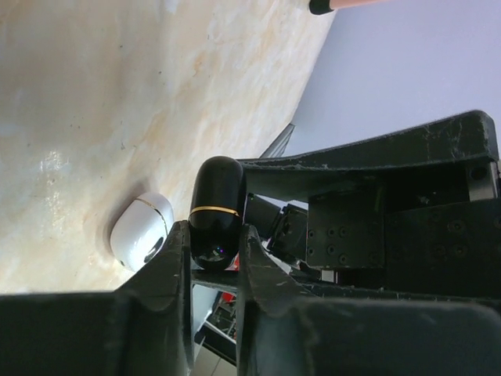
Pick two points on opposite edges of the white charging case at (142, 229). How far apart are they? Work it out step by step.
True size ≈ 4.4 cm
Edges: (118, 259), (167, 200)
Size in the image = √((167 − 118)² + (259 − 200)²) = 77 px
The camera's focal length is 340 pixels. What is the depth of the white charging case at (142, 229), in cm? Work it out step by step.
Depth = focal length × true size ÷ size in the image = 340 × 4.4 ÷ 77 = 19.4 cm
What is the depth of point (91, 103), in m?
0.132
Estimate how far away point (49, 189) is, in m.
0.133
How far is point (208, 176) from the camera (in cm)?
13.4
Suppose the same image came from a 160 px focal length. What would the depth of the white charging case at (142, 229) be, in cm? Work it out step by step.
Depth = focal length × true size ÷ size in the image = 160 × 4.4 ÷ 77 = 9.1 cm
